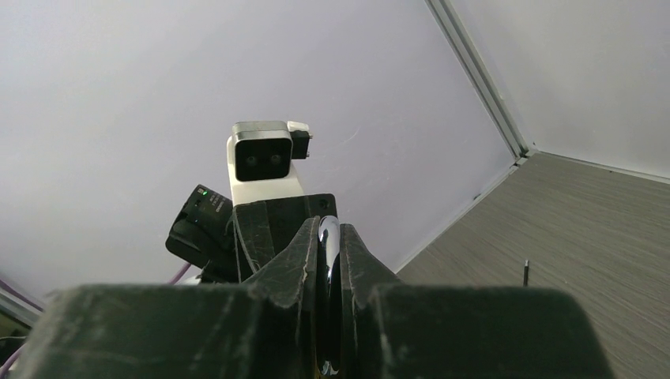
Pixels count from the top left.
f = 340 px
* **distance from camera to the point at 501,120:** 0.81 m
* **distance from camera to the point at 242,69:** 0.66 m
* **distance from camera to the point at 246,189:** 0.26 m
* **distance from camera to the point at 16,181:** 0.62 m
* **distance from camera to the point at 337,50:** 0.69 m
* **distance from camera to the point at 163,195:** 0.69 m
